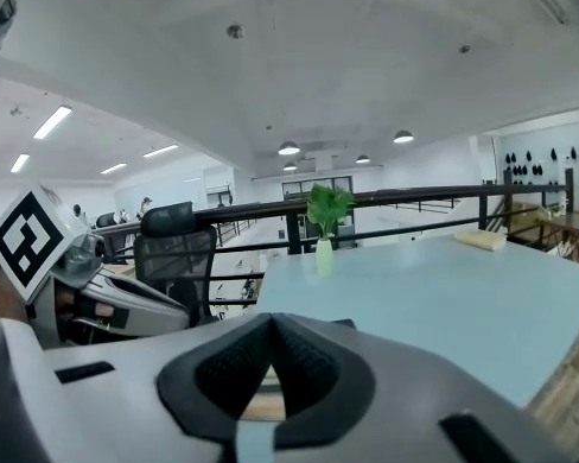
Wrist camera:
<question>Please tell me the depth of the spot at (401, 134) as seen from the camera. Roughly is fine.</question>
<answer>3.8 m.</answer>
<question>Which one is less deep in the scene, the spot at (180, 87) or the spot at (349, 73)?</question>
<answer>The spot at (180, 87).</answer>
<question>Would you say the spot at (377, 128) sits under 2.2 m away from the camera? Write 1 for yes and 0 for no.</question>
<answer>0</answer>
<question>When you look at this photo, can you tell me which of the two, the spot at (229, 88) or the spot at (275, 170), is positioned farther away from the camera that took it?</question>
<answer>The spot at (275, 170).</answer>
<question>What's the distance from my viewpoint to the spot at (281, 95)? Roughly is fine.</question>
<answer>3.2 m.</answer>
